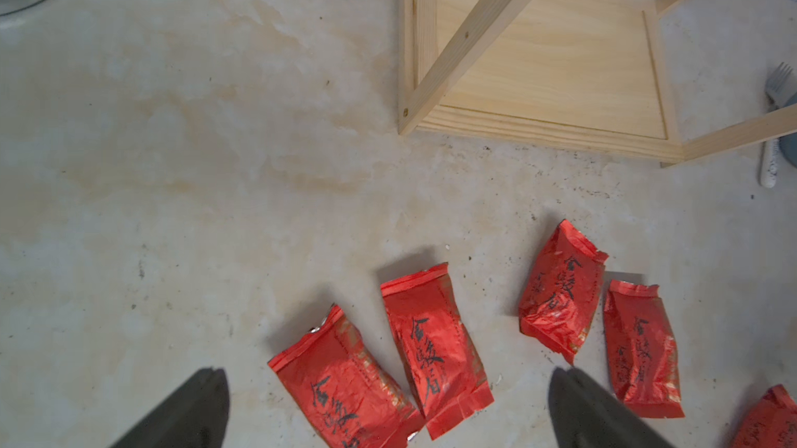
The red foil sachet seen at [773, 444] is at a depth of 301 millimeters.
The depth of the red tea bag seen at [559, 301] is 268 millimeters.
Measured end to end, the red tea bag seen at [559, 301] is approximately 93 millimeters.
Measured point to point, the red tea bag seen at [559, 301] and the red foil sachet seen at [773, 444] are 245 millimeters apart.
